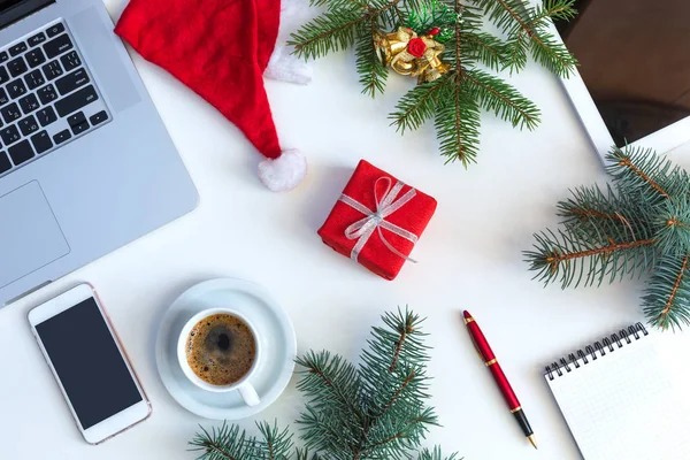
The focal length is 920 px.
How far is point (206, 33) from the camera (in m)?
0.877
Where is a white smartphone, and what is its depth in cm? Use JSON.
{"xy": [89, 363], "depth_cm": 84.4}
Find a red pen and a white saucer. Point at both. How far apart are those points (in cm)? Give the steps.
Red pen: pixel (498, 375), depth ≈ 84.5 cm
White saucer: pixel (266, 330), depth ≈ 85.1 cm
Difference in the image plane ≈ 21.7 cm
Depth difference = 85.1 − 84.5 = 0.6 cm
Straight-line distance = √(difference in the image plane² + depth difference²) = √(21.7² + 0.6²) = 21.7 cm
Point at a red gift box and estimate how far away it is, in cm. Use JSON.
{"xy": [377, 220], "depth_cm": 82.4}
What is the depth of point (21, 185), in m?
0.853
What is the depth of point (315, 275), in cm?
86.1
